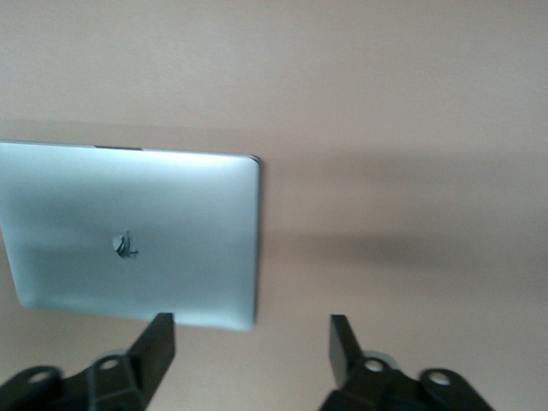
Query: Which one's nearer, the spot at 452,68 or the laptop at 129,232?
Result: The spot at 452,68.
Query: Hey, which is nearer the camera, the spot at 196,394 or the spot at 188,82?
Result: The spot at 188,82.
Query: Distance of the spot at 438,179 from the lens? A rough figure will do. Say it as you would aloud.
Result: Three hundred forty-one millimetres.
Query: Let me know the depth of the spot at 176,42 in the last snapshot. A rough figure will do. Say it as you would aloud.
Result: Three hundred twenty-four millimetres.
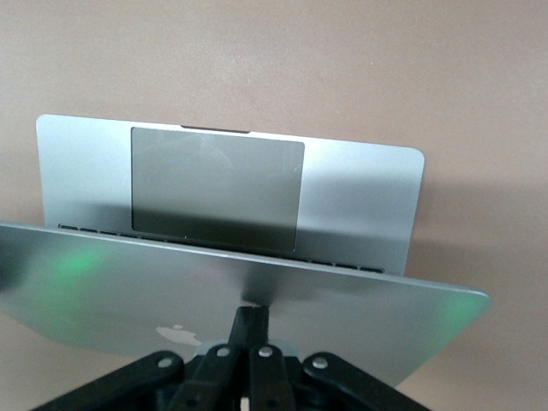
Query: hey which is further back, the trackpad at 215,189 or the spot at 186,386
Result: The trackpad at 215,189.
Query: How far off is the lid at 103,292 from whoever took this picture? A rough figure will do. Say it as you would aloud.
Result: One hundred eighty-five millimetres.
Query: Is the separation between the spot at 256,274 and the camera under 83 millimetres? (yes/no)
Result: No.
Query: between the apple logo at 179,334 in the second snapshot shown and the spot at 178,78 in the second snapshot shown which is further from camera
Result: The spot at 178,78 in the second snapshot shown.
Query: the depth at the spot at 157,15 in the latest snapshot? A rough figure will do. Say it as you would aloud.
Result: Two hundred forty-three millimetres.
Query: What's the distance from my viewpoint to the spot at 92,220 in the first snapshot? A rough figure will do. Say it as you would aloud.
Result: Three hundred seventy-seven millimetres.
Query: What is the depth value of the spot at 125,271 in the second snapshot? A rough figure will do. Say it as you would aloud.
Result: One hundred sixty-six millimetres.
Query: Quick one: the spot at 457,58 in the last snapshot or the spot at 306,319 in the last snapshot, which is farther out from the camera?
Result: The spot at 457,58 in the last snapshot.
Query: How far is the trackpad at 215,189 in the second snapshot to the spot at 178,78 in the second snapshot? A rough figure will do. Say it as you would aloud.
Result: Eighty-nine millimetres.
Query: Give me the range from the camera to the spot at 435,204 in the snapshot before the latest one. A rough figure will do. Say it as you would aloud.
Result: Three hundred forty-nine millimetres.
